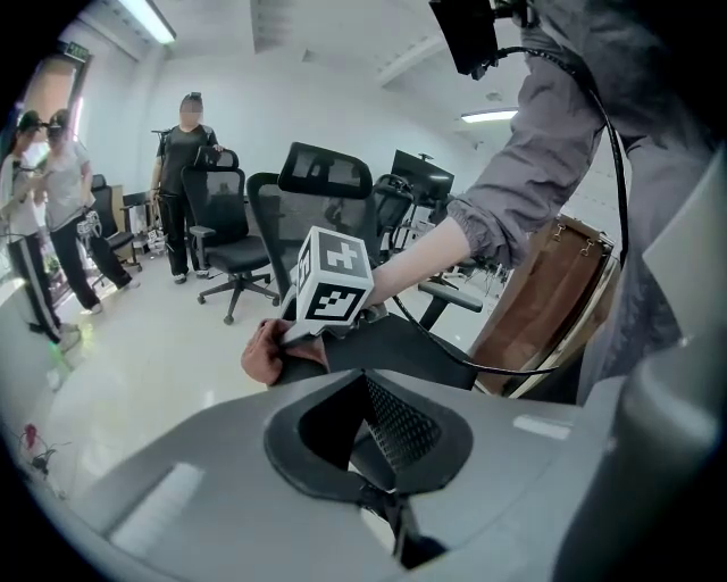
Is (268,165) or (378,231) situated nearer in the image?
(378,231)

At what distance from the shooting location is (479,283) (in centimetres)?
288.1

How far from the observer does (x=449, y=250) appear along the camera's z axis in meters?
0.200

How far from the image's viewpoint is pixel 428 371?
1.625 ft

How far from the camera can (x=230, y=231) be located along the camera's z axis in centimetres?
110.8

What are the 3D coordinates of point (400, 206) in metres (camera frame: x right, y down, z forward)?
(0.325, -0.728, 1.430)

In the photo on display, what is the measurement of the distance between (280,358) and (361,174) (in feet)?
2.144

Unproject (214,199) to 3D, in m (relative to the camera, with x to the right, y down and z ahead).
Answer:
(-1.145, -0.675, 0.972)

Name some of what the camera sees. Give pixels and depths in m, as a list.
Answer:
- cloth [267,354]: 0.232 m

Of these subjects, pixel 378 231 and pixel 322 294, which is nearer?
pixel 322 294

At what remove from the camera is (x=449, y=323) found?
5.336ft

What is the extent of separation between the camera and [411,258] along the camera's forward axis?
0.705 ft

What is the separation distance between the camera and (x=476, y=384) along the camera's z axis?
2.606 ft

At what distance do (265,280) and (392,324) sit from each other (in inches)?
53.60

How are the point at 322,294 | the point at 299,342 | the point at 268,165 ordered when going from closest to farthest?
1. the point at 322,294
2. the point at 299,342
3. the point at 268,165

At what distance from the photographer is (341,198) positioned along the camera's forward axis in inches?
23.57

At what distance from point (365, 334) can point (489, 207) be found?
21.63 inches

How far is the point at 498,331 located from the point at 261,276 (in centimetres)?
179.8
